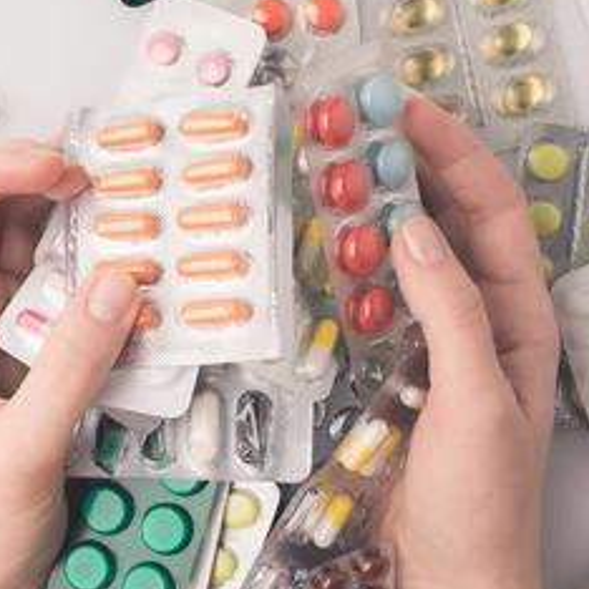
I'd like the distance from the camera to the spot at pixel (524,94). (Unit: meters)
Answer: The depth of the spot at pixel (524,94) is 0.702 m.
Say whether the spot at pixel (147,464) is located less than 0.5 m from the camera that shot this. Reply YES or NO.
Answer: NO
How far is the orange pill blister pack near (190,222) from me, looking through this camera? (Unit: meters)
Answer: From the lens, the orange pill blister pack near (190,222) is about 0.631 m away.
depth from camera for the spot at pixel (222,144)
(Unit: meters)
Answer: The depth of the spot at pixel (222,144) is 0.633 m.
